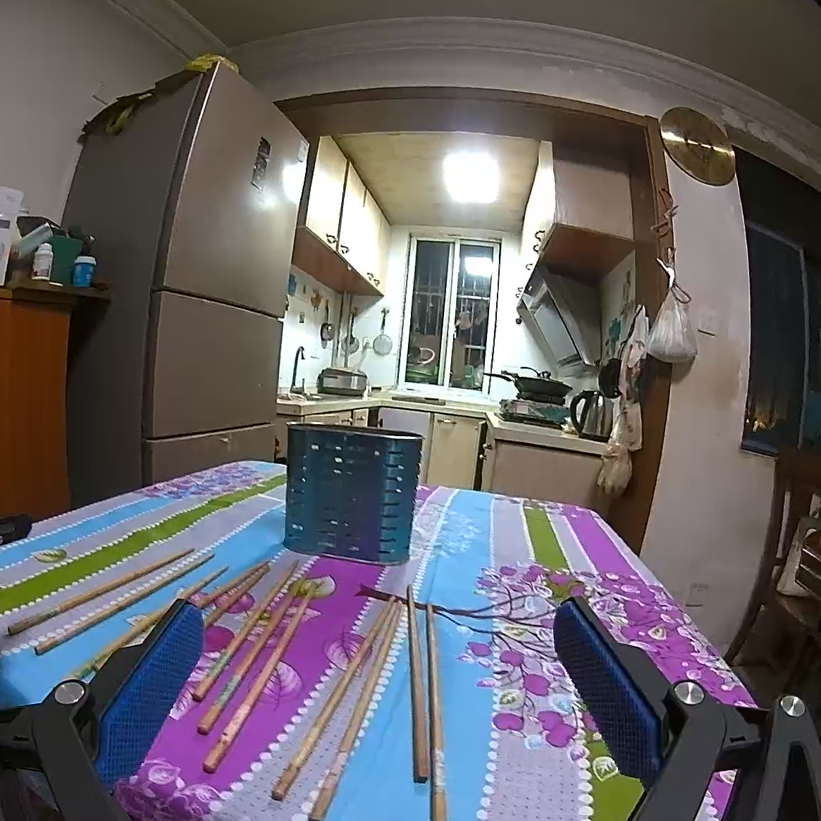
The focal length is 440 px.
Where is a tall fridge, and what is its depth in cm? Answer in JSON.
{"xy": [187, 199], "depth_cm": 81.7}
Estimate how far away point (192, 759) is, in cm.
17.9
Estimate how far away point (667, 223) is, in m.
1.082
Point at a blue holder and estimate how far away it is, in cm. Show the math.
Position in the image: (351, 478)
Opposite edges: (286, 486), (414, 499)
Apparent span = √((414 - 286)² + (499 - 486)²) = 129 px
True span ≈ 14.2 cm
Depth = focal length · true span / apparent span = 440 · 14.2 / 129 = 48.4 cm
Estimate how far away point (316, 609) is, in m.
0.360
